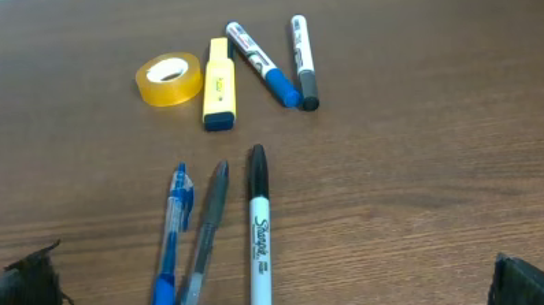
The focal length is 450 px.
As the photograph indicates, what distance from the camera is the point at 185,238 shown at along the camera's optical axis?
28.2 centimetres

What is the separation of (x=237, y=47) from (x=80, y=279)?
0.807 feet

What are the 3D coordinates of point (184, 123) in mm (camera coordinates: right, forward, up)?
(-71, 360, 24)

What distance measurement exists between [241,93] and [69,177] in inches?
5.91

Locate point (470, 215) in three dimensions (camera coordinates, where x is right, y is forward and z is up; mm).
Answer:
(123, 276, -39)

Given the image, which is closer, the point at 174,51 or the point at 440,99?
the point at 440,99

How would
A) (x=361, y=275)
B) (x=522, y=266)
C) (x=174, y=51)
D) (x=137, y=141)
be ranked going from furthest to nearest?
1. (x=174, y=51)
2. (x=137, y=141)
3. (x=361, y=275)
4. (x=522, y=266)

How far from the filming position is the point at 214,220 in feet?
0.940

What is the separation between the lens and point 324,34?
43.8 centimetres

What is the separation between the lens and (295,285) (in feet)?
0.836

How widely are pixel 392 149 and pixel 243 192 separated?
0.111 metres

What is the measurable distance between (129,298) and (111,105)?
18.6cm

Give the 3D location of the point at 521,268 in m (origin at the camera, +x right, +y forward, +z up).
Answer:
(0.048, 0.086, -0.022)

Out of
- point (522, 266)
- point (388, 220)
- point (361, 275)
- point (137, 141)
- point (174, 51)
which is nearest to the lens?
point (522, 266)

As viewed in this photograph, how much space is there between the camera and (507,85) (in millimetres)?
359

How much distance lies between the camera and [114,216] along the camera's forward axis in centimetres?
30.0

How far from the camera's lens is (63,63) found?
0.442m

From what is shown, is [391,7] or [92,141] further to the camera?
[391,7]

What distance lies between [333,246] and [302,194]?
1.73 inches

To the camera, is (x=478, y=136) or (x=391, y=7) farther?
(x=391, y=7)

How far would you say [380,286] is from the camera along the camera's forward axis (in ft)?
0.819

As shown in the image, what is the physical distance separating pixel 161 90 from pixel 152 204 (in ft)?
0.364

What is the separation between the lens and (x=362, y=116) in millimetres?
347
